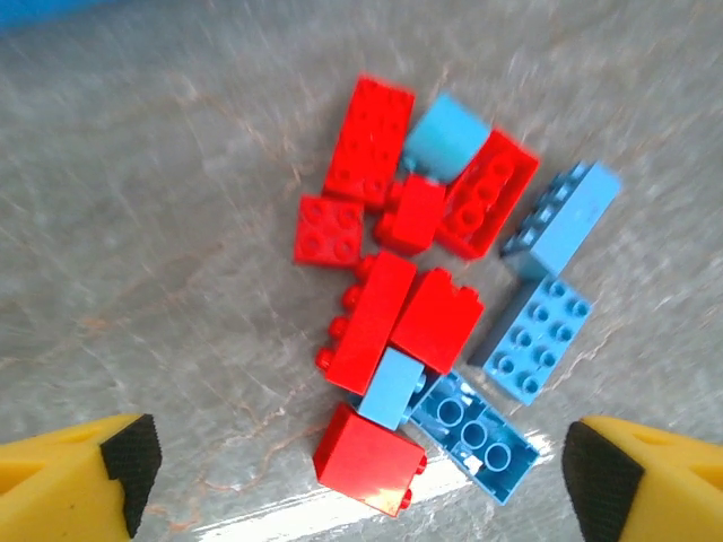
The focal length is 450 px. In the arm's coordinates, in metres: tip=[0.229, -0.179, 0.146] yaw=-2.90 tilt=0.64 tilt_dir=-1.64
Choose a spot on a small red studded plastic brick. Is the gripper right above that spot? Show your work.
Small red studded plastic brick: pixel (330, 228)
Spot straight below the gripper: (306, 382)
Error right in the image ~ 0.010 m
Error up in the image ~ 0.073 m
Image right, in the arm's axes = (cos(yaw), sin(yaw)) = (cos(-2.90), sin(-2.90)) = (-0.971, -0.239)
Image up, in the arm's axes = (-sin(yaw), cos(yaw)) = (0.239, -0.971)
Move = error right * image right + error up * image up = 0.010 * (-0.971, -0.239) + 0.073 * (0.239, -0.971) = (0.008, -0.073) m
Target = tip + move = (0.229, -0.179) + (0.008, -0.073) = (0.237, -0.252) m
Distance to move = sqrt(0.008**2 + (-0.073)**2) = 0.073 m
Lined up (within 0.02 m)? 0.073 >= 0.02, so no
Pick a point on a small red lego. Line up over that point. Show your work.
Small red lego: pixel (365, 462)
Spot straight below the gripper: (306, 382)
Error right in the image ~ 0.023 m
Error up in the image ~ -0.031 m
Image right, in the arm's axes = (cos(yaw), sin(yaw)) = (cos(-2.90), sin(-2.90)) = (-0.971, -0.239)
Image up, in the arm's axes = (-sin(yaw), cos(yaw)) = (0.239, -0.971)
Move = error right * image right + error up * image up = 0.023 * (-0.971, -0.239) + (-0.031) * (0.239, -0.971) = (-0.030, 0.025) m
Target = tip + move = (0.229, -0.179) + (-0.030, 0.025) = (0.199, -0.154) m
Distance to move = sqrt((-0.030)**2 + 0.025**2) = 0.039 m
Lined up already (within 0.02 m)? 0.039 >= 0.02, so no
